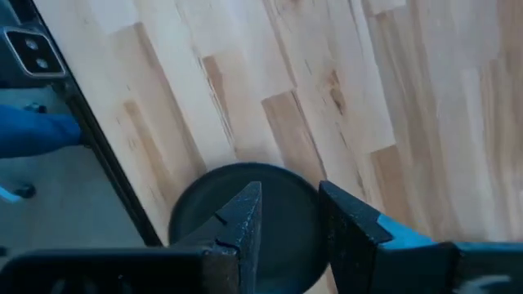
Question: How far in front of the end effector tip, along its axis, is the dark plate at <286, 216>?
A: 48.3cm
B: 80.9cm
C: 28.8cm
D: 17.2cm
Answer: D

Question: Vertical misalignment, gripper frame, to the dark plate at <286, 216>: how much and which way?
A: 13.2cm up
B: 13.2cm down
Answer: B

